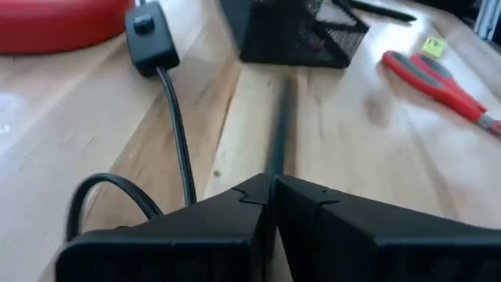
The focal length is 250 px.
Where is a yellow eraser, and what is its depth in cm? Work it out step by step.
Pixel: (434, 46)
Edge pixels: (425, 43), (443, 50)
Span in pixels = sqrt((443 - 425)**2 + (50 - 43)**2) = 19 px
True span ~ 2.3 cm
Depth = focal length * true span / span in pixels = 250 * 2.3 / 19 = 30.3 cm
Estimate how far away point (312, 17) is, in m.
0.198
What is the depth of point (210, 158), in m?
0.137
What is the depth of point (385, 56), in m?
0.262
